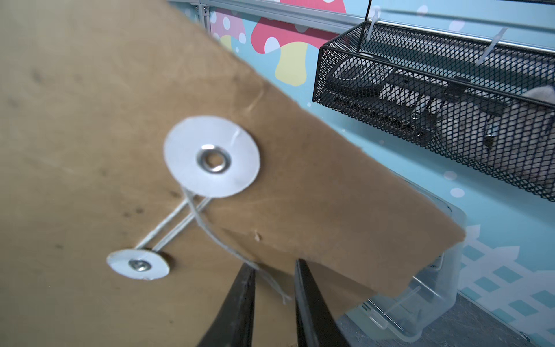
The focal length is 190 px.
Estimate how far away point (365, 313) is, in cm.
30.8
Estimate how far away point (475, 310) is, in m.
0.425
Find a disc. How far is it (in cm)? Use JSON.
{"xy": [203, 138], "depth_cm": 5.6}
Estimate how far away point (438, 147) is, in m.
0.245
